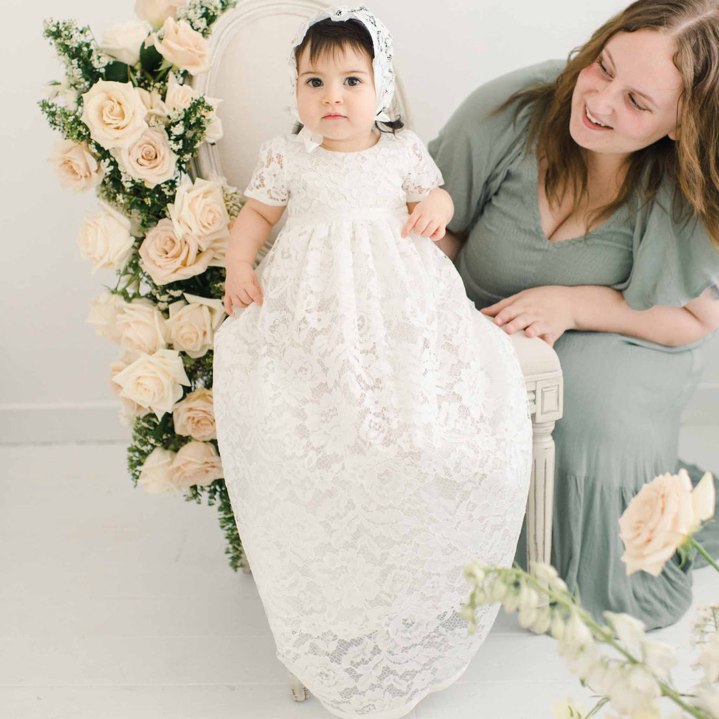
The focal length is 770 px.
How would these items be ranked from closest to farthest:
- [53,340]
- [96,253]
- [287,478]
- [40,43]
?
[287,478] < [96,253] < [40,43] < [53,340]

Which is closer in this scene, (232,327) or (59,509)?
(232,327)

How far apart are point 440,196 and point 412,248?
12 centimetres

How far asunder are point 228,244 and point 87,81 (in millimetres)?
365

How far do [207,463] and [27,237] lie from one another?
0.95 meters

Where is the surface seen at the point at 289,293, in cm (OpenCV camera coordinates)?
(-12, -11, 127)

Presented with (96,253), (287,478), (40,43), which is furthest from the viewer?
(40,43)

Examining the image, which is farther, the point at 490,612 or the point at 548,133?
the point at 548,133

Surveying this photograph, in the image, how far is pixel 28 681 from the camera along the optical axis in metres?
1.41

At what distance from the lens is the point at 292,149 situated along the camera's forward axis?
133 centimetres

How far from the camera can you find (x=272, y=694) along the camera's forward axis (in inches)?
54.2

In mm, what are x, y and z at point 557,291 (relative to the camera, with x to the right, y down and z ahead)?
(383, -131, 1485)

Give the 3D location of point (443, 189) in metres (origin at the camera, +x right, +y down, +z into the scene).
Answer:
(0.17, -0.34, 1.54)

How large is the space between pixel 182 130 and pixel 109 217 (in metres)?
0.21

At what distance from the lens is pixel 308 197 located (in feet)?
4.29

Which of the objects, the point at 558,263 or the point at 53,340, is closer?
the point at 558,263

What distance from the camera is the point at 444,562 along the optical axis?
1.17 meters

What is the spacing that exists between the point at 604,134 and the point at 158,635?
127 centimetres

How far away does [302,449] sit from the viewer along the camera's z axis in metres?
1.15

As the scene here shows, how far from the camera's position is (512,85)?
158 cm

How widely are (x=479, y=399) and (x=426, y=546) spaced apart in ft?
0.81

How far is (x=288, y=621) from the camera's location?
121cm

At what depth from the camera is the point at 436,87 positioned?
6.26 ft
